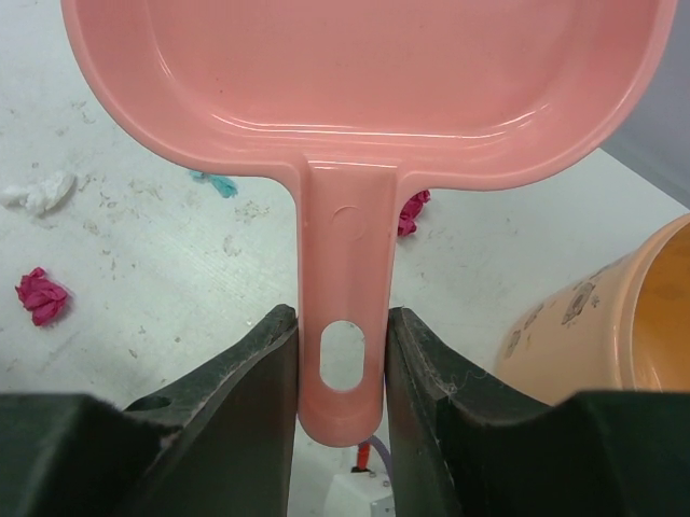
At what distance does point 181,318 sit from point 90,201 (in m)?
0.170

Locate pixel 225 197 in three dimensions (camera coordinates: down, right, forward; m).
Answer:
(-0.069, -0.135, 0.533)

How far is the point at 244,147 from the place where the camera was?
12.8cm

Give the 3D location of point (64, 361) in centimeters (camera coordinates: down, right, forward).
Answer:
(10.2, -27.9, 46.6)

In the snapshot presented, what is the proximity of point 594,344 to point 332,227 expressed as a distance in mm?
251

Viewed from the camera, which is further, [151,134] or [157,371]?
[157,371]

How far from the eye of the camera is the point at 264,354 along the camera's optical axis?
98mm

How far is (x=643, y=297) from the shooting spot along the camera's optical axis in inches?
18.51

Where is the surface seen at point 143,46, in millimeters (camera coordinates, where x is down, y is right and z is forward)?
(-58, -55, 129)

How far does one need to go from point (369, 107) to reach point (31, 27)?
634 mm

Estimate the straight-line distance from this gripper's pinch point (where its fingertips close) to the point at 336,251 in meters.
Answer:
0.033

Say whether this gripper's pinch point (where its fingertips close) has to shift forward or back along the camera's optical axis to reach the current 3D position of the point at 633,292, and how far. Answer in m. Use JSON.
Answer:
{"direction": "forward", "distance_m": 0.131}

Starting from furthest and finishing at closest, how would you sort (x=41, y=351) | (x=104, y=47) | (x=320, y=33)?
(x=41, y=351) > (x=320, y=33) > (x=104, y=47)

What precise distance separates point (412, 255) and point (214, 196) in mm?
235

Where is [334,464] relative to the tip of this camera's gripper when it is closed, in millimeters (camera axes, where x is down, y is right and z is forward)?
(185, -9, 311)

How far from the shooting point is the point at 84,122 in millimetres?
545

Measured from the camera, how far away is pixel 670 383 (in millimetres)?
488

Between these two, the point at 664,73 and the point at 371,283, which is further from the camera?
the point at 664,73

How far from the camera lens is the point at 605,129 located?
0.113m

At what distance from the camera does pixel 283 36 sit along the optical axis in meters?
0.137

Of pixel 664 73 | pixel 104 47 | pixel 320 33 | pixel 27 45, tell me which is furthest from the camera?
pixel 27 45

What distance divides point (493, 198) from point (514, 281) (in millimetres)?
105

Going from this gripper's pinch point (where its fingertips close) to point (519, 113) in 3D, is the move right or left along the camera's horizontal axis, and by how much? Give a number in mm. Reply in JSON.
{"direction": "right", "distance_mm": 53}

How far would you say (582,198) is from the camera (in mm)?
576

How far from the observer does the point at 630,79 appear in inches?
4.42

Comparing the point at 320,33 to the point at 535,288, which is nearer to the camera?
the point at 320,33

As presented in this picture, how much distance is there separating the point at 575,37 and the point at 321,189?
0.085 m
